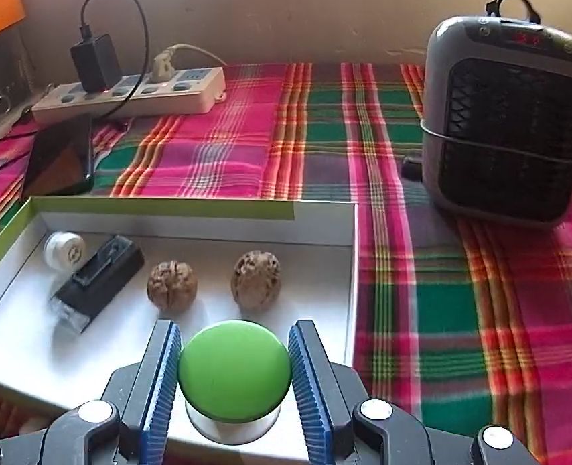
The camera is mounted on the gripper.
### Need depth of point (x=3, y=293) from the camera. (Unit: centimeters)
It's about 24.4 centimeters away.

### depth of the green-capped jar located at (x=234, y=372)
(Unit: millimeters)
It's roughly 110 millimeters from the lens.

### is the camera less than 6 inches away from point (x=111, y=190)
no

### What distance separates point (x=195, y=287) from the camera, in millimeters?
That's 230 millimeters.

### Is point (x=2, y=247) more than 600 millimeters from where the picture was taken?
no

